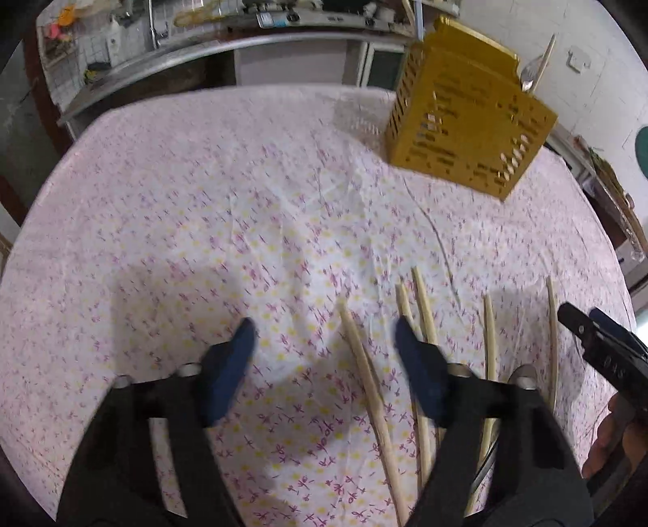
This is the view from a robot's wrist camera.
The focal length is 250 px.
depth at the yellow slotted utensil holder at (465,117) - 6.6 in
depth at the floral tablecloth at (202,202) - 7.1 in
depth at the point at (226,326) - 5.4 in
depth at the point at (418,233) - 7.4 in
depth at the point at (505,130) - 6.4 in
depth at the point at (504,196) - 9.0 in
